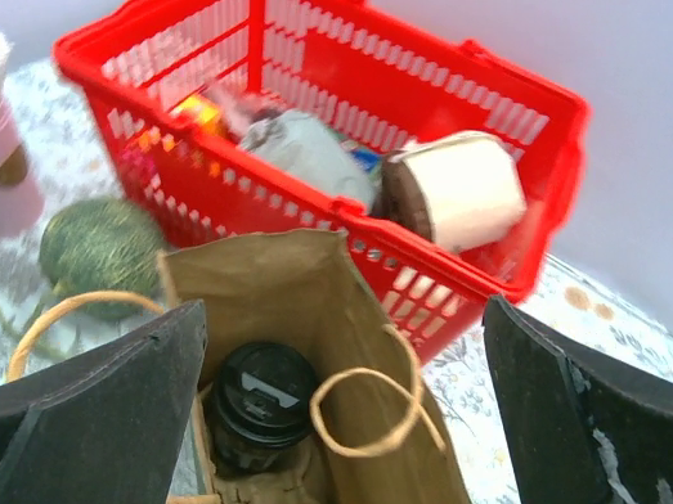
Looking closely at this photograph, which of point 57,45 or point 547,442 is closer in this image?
point 547,442

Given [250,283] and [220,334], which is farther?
[220,334]

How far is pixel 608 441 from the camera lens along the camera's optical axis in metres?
0.078

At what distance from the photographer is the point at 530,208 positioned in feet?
1.565

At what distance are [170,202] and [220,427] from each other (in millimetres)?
240

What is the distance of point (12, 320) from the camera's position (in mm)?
526

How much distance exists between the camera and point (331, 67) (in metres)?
0.649

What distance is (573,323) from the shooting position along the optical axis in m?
0.662

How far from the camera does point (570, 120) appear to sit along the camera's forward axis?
20.98 inches

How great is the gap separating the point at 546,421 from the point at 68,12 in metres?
0.965

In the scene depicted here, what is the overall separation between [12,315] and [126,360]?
525 mm

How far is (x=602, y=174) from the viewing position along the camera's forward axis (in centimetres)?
62.7

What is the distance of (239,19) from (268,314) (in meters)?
0.429

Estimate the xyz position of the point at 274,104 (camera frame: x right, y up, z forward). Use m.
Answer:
(-0.086, 0.206, 0.708)

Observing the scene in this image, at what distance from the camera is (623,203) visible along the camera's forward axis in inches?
24.97

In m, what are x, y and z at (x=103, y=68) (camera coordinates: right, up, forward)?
(-0.220, 0.173, 0.478)

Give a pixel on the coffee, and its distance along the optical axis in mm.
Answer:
[260,397], 393 mm

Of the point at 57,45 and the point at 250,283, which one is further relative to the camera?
the point at 57,45
